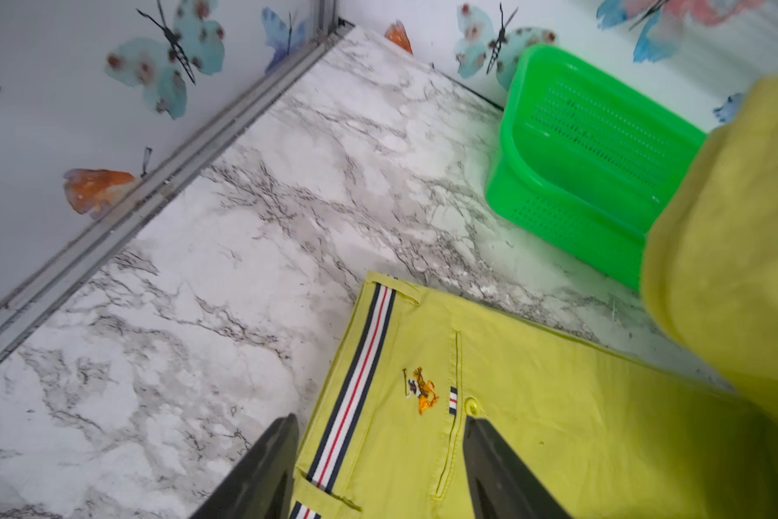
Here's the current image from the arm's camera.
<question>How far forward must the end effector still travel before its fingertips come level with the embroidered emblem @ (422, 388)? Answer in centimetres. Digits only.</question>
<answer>10.2</answer>
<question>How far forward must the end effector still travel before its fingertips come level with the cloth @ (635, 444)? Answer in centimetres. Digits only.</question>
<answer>12.7</answer>
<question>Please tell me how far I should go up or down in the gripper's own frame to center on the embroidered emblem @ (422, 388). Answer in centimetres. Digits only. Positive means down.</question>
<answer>9.8</answer>
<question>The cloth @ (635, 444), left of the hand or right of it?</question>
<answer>right</answer>
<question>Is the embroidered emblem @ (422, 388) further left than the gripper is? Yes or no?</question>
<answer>no</answer>
